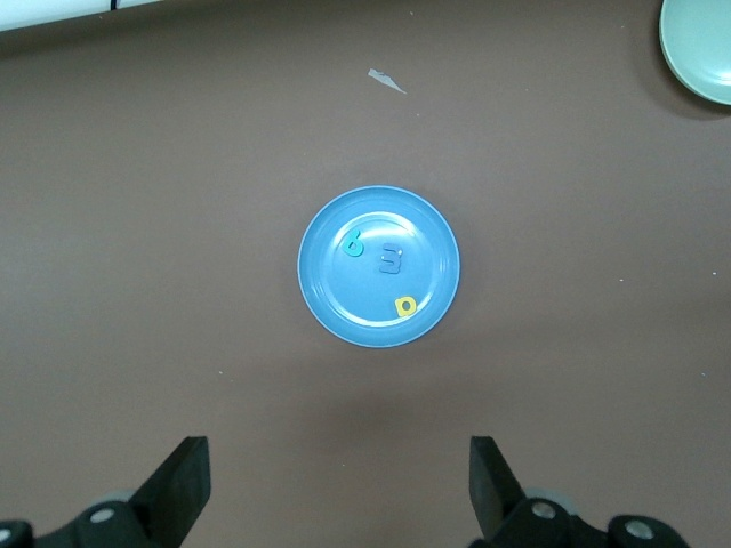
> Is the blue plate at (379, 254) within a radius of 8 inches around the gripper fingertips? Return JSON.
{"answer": false}
